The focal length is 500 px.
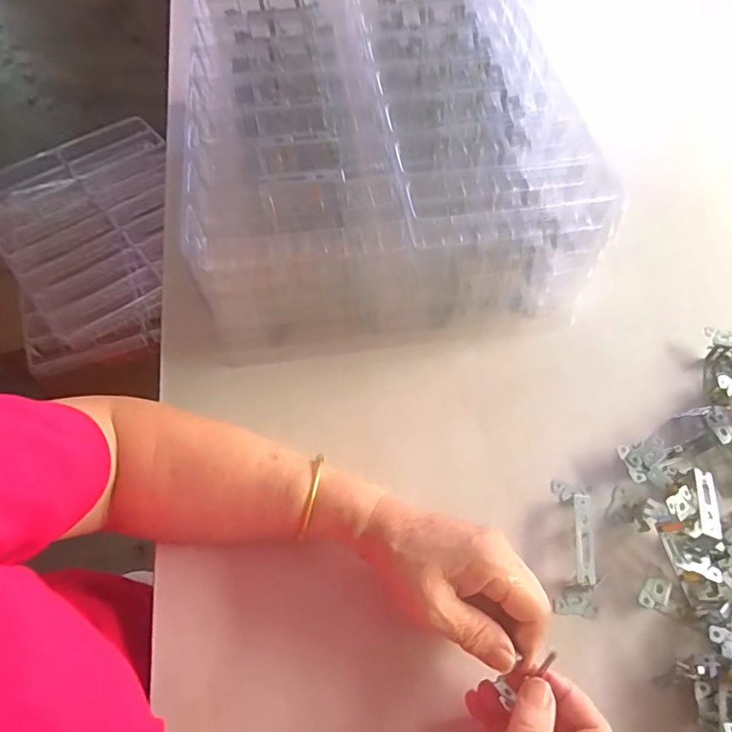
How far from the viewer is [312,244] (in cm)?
40.0

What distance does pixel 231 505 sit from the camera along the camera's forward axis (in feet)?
1.149

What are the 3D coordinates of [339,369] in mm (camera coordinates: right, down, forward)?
(-23, 6, 478)

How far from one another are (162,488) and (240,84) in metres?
0.420

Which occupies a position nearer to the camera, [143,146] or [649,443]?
[649,443]

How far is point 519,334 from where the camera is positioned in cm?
49.6

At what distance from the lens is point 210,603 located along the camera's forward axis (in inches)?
14.12

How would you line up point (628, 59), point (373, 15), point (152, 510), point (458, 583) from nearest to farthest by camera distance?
point (458, 583) → point (152, 510) → point (373, 15) → point (628, 59)

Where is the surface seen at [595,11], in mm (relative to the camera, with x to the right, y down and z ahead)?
(474, -712, 1076)

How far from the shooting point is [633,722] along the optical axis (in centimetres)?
30.8

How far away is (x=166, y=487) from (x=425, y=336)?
0.880 feet

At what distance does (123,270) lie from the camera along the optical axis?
86.7 cm

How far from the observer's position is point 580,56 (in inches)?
43.93

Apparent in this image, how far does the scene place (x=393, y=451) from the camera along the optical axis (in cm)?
43.3

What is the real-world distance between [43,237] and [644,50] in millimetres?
1199

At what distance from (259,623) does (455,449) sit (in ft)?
0.689

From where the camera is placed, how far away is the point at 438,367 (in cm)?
47.4

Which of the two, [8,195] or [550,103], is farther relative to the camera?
[8,195]

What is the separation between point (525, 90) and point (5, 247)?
838 millimetres

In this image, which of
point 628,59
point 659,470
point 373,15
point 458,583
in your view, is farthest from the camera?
point 628,59

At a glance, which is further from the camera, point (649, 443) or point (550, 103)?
point (550, 103)

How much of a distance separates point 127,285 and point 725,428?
83.3cm

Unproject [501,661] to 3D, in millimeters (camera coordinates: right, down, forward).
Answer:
(82, 180, 281)
